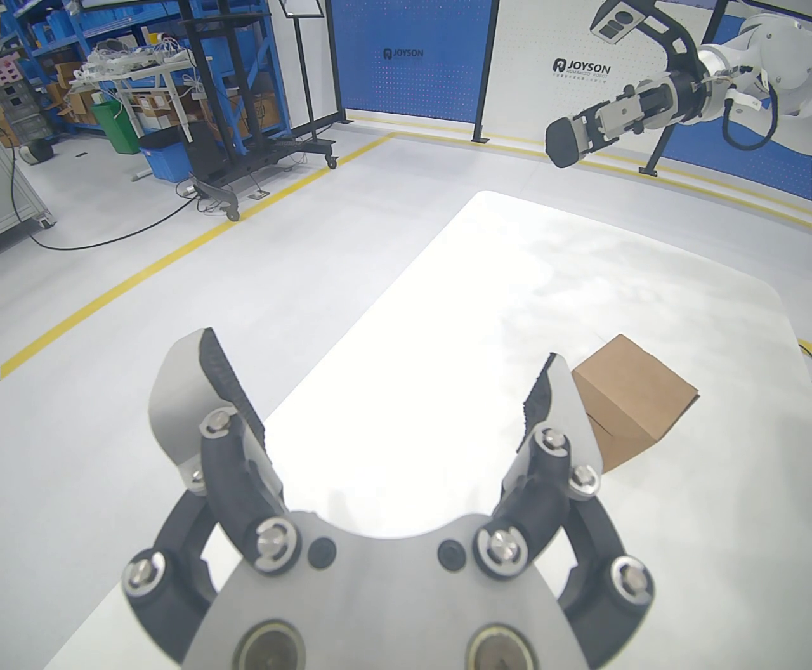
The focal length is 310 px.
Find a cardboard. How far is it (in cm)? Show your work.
Location: (632, 398)
Edge pixels: (592, 355), (658, 440)
Size in the image = sqrt((658 - 592)^2 + (440 - 355)^2) = 108 px
True size ≈ 8.5 cm
Depth = focal length * true size / size in the image = 310 * 8.5 / 108 = 24.4 cm
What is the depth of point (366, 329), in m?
0.398
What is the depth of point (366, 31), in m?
2.600
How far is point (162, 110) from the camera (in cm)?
244.0
